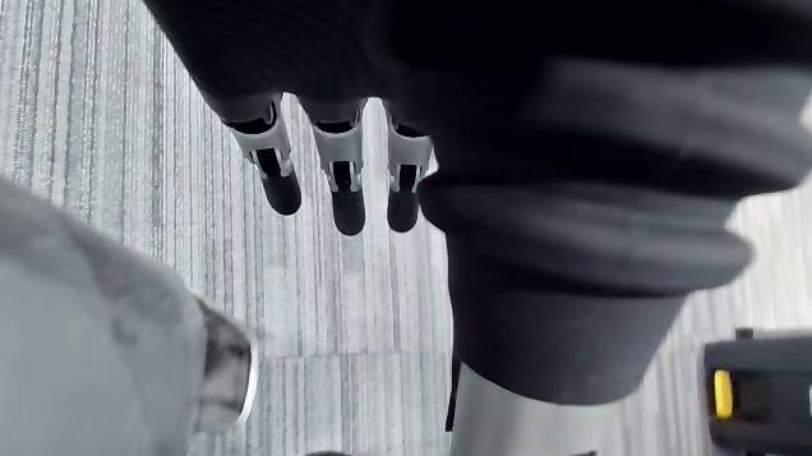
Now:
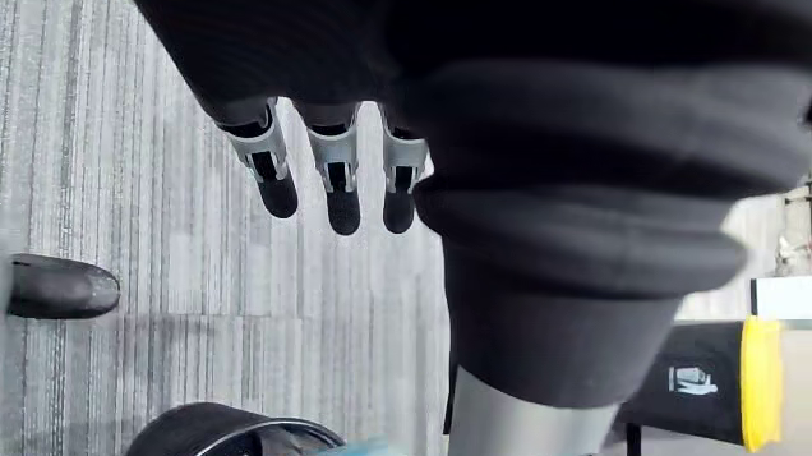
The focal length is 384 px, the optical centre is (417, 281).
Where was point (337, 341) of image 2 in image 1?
[437, 377]
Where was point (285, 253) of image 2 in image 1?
[379, 281]
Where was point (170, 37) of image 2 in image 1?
on the gripper
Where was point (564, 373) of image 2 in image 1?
on the gripper
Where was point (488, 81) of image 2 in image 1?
on the gripper
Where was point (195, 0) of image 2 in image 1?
on the gripper
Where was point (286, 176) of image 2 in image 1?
on the gripper
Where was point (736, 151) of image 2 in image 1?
on the gripper
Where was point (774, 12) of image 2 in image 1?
on the gripper
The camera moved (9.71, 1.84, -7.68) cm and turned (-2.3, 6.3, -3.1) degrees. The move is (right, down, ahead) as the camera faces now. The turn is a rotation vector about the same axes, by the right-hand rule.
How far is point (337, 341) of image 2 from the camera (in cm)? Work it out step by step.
Same point in image 1: (437, 377)
Lens distortion: small
With the camera's turn undone = (437, 377) rotated by (2.3, -6.3, 3.1) degrees = (390, 361)
Disparity in x = 390 - 337 = 53 px
Pixels from centre = 390 - 417 = -27 px
Depth = (focal length * move right - pixels from centre * move ahead) / disparity = (384 * 9.71 - (-27) * (-7.68)) / 53 = (3728.64 - 207.36) / 53 = 3521.28 / 53 = 66.4 cm
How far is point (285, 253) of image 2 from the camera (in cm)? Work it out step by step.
Same point in image 1: (379, 281)
Lens distortion: small
With the camera's turn undone = (379, 281) rotated by (2.3, -6.3, 3.1) degrees = (336, 262)
Disparity in x = 336 - 285 = 51 px
Pixels from centre = 336 - 417 = -81 px
Depth = (focal length * move right - pixels from centre * move ahead) / disparity = (384 * 9.71 - (-81) * (-7.68)) / 51 = (3728.64 - 622.08) / 51 = 3106.56 / 51 = 60.9 cm
